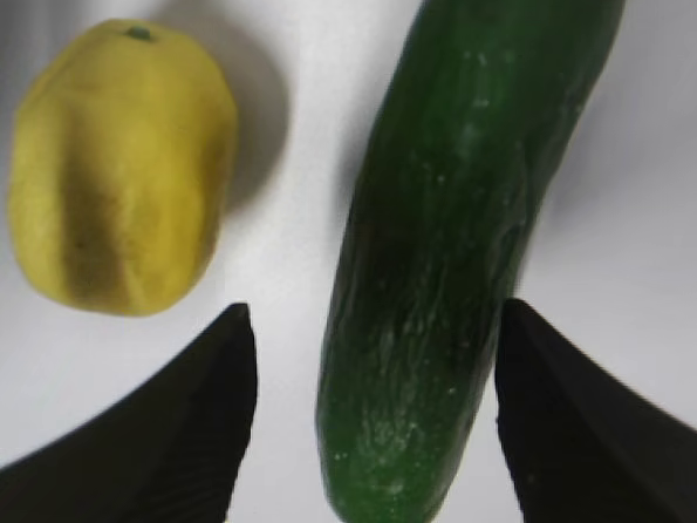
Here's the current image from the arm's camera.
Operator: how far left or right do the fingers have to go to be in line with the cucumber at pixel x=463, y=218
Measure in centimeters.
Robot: right: 1.6cm
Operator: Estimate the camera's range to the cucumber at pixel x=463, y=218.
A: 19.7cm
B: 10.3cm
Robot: B
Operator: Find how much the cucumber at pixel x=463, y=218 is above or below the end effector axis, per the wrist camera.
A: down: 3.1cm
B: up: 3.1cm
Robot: B
